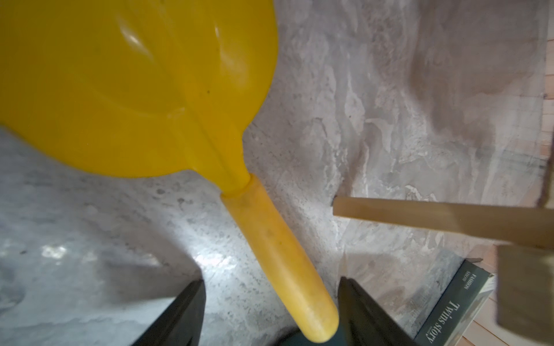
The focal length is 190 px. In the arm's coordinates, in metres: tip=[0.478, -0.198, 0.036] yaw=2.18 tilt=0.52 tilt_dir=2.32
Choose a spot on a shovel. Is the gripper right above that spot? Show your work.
Shovel: at (270, 240)
Spot straight below the gripper: (272, 286)
Error right in the image ≈ -0.001 m
Error up in the image ≈ 0.028 m
Image right, in the arm's axes = (cos(yaw), sin(yaw)) = (cos(2.18), sin(2.18)) = (-0.572, 0.820)
Image up, in the arm's axes = (-sin(yaw), cos(yaw)) = (-0.820, -0.572)
Move = error right · image right + error up · image up = -0.001 · (-0.572, 0.820) + 0.028 · (-0.820, -0.572) = (-0.022, -0.017) m
Target = tip + move = (0.478, -0.198) + (-0.022, -0.017) = (0.456, -0.215) m
Length of the move = √((-0.022)² + (-0.017)²) = 0.028 m
Lined up (within 0.02 m)? 0.028 ≥ 0.02, so no
